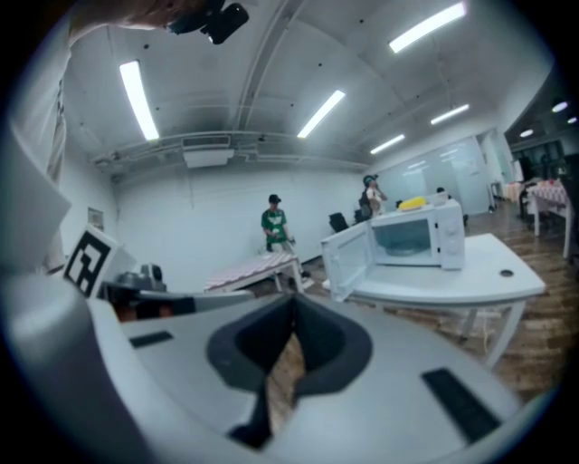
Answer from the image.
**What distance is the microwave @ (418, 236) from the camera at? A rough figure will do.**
63cm

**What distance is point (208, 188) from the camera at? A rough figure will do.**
276cm

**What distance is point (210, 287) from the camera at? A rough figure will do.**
110cm

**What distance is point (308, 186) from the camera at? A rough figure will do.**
407cm

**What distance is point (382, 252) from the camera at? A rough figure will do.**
71cm

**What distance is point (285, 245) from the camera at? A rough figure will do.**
266cm

